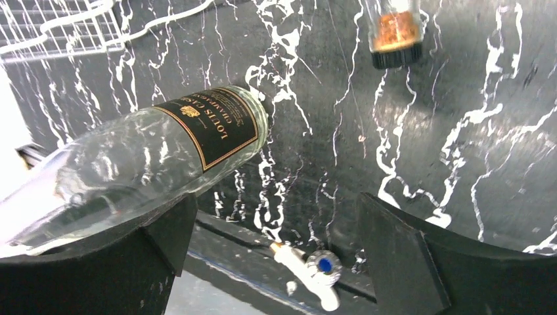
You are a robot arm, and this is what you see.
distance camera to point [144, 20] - 32 cm
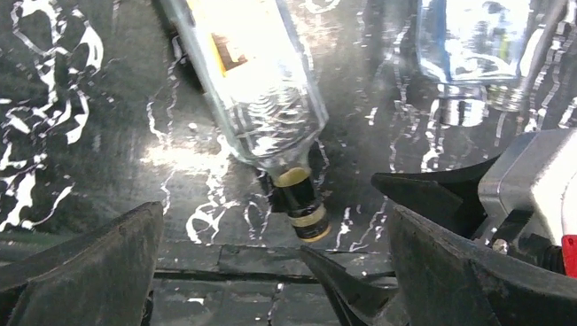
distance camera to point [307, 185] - 28 cm
